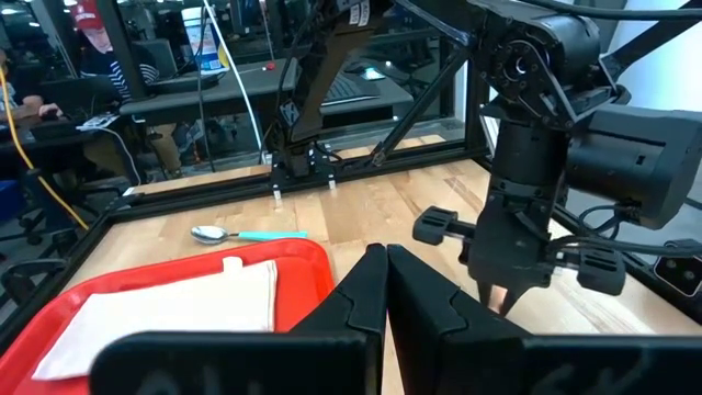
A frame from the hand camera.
Given 50 cm, is the spot at (x=192, y=76) nearer the camera than that? Write 1 for yes and 0 for no.
0
Given 70 cm, is the spot at (x=156, y=309) nearer the camera than that? Write 1 for yes and 0 for no.
1
Given 50 cm, is the spot at (x=360, y=86) nearer the camera than that? Write 1 for yes and 0 for no.
0
